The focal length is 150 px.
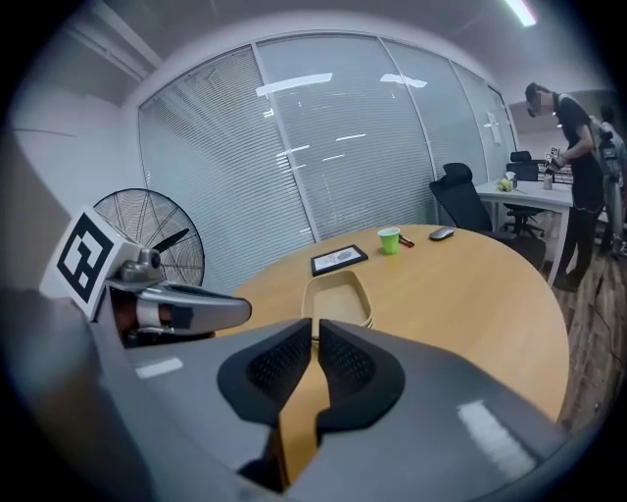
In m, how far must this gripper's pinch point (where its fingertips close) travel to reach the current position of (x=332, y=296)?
0.226

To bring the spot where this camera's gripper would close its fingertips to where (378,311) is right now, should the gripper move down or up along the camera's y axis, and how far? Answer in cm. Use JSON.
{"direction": "down", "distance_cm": 7.7}

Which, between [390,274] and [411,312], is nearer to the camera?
[411,312]

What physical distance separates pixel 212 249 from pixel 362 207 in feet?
3.515

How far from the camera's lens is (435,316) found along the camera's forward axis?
0.688 feet

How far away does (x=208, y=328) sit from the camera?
102 mm

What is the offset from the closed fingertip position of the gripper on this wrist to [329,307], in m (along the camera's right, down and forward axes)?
(0.036, 0.068, 0.183)

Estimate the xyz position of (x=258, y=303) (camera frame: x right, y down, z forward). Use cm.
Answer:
(-18.4, 17.7, 44.0)

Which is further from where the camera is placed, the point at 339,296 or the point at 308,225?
the point at 308,225

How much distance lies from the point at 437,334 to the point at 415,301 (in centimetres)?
8.9

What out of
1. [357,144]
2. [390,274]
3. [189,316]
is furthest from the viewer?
[357,144]

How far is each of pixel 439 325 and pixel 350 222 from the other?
852mm

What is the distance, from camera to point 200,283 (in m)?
0.721

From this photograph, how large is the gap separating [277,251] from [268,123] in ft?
2.734

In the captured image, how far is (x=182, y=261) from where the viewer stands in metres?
0.667

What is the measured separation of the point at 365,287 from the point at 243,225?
2.702ft

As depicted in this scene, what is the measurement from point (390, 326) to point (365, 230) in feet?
2.115

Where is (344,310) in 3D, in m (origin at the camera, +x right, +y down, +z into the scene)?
(0.056, 0.120, 0.270)

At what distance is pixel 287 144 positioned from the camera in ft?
2.610

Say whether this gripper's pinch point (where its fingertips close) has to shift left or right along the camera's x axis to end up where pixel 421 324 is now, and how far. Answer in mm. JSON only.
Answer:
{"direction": "right", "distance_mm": 193}

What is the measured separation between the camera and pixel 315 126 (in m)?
0.785

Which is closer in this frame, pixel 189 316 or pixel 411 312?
pixel 189 316

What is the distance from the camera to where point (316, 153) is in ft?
2.746

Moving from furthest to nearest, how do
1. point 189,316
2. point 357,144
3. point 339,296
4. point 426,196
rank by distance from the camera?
point 426,196, point 357,144, point 339,296, point 189,316

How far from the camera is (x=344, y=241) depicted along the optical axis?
29.56 inches

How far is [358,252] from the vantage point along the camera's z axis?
21.93 inches

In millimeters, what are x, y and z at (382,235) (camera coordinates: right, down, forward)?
(223, -41, 465)
